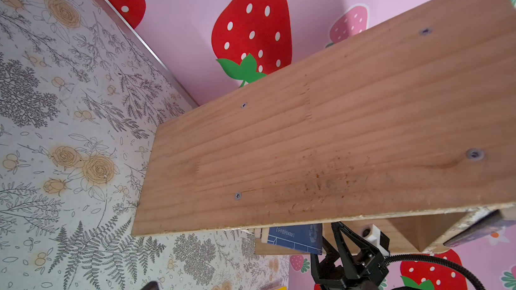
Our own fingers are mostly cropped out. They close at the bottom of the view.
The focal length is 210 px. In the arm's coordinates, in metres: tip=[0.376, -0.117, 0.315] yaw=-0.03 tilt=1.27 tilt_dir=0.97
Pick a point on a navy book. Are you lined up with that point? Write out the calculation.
Navy book: at (298, 237)
Going straight down, the gripper lands at: (22, 286)
Gap right in the picture: about 0.210 m
Gap up in the picture: about 0.058 m
Picture right, in the arm's axes = (cos(yaw), sin(yaw)) = (cos(-0.03), sin(-0.03)) = (1.000, -0.030)
Picture up, in the arm's axes = (-sin(yaw), cos(yaw)) = (0.030, 1.000)
Move = gap right * picture right + gap up * picture up = 0.210 * (1.000, -0.030) + 0.058 * (0.030, 1.000) = (0.212, 0.052) m
New position = tip + move = (0.376, -0.117) + (0.212, 0.052) = (0.588, -0.065) m
Distance to move = sqrt(0.212^2 + 0.052^2) = 0.218 m
Lined up (within 0.02 m)? 0.218 >= 0.02, so no
